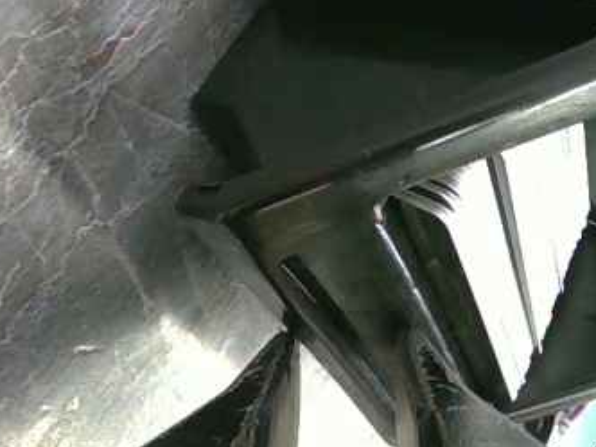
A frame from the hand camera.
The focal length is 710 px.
the point at (370, 191) camera depth (millimetres): 108
farther object (the point at (236, 322) | the point at (422, 4)): point at (236, 322)
camera-nearest of the point at (176, 433) and the point at (11, 210): point at (176, 433)
